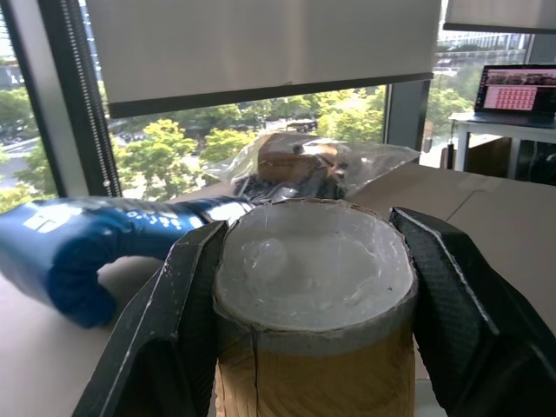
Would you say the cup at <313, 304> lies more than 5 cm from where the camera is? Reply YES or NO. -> YES
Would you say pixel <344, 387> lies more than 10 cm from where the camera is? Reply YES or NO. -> NO
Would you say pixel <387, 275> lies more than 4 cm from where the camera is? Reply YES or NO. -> YES
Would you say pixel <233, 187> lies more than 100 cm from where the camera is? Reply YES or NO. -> NO
